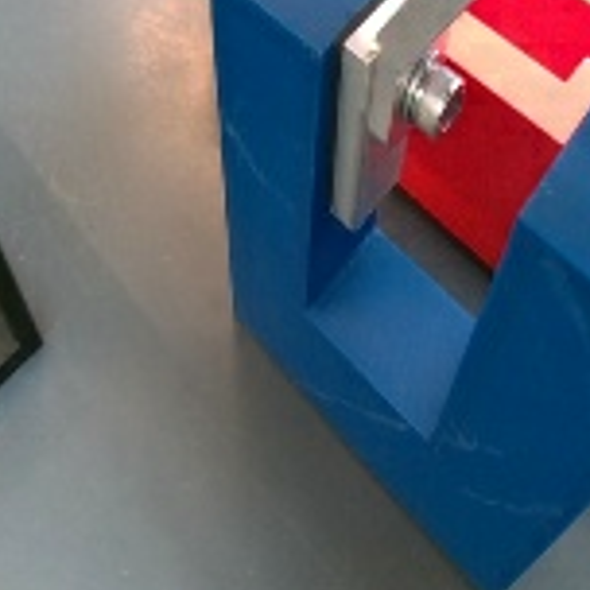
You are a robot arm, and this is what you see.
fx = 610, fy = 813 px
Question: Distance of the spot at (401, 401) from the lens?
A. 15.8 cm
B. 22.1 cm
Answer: A. 15.8 cm

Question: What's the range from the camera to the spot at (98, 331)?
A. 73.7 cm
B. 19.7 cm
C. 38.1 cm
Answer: B. 19.7 cm

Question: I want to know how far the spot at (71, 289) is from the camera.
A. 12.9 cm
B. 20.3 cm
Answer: B. 20.3 cm

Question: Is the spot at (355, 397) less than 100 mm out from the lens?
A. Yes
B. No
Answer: B. No

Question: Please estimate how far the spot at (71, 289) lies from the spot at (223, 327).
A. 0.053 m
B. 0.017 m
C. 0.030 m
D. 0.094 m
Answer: A. 0.053 m

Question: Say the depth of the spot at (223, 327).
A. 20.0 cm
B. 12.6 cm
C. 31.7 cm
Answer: A. 20.0 cm

